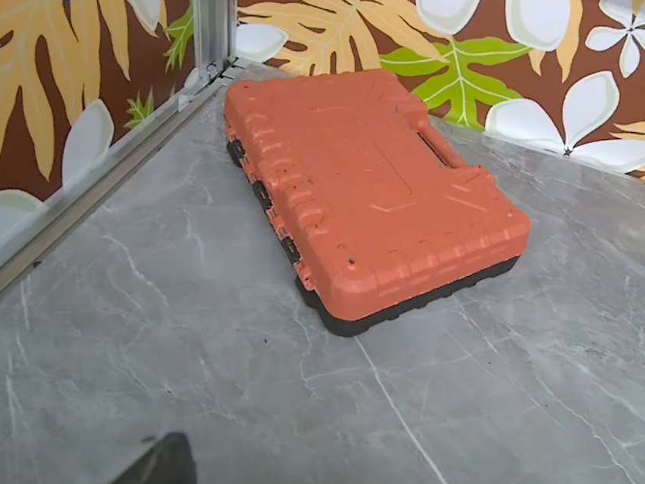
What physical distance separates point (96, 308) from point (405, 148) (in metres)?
0.26

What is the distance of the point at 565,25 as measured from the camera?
535mm

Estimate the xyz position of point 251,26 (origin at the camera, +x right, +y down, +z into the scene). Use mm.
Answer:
(-87, -260, 682)

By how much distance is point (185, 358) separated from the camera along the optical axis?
1.281ft

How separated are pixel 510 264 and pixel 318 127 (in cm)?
21.1

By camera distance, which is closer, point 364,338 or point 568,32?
point 364,338

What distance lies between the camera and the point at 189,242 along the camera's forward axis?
459 mm

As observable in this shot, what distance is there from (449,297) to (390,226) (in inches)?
3.26

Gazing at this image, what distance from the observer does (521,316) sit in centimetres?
42.6

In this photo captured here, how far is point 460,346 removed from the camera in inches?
15.88

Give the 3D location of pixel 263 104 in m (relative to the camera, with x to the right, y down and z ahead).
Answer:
(-0.052, -0.121, 0.500)

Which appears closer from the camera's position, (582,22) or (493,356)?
(493,356)

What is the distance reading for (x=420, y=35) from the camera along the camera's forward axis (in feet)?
1.99

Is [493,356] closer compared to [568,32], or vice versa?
[493,356]

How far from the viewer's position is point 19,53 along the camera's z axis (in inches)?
17.62

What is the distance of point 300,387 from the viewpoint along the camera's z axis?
378 mm

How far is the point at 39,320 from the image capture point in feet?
1.33

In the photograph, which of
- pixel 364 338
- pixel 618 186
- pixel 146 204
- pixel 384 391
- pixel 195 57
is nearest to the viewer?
pixel 384 391

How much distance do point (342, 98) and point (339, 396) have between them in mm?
274

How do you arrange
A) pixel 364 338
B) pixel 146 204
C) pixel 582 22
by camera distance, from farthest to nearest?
pixel 582 22 → pixel 146 204 → pixel 364 338

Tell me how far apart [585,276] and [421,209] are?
7.21 inches

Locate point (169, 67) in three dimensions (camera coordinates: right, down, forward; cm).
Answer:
(-17.0, -19.2, 64.6)

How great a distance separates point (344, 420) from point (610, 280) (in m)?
0.29
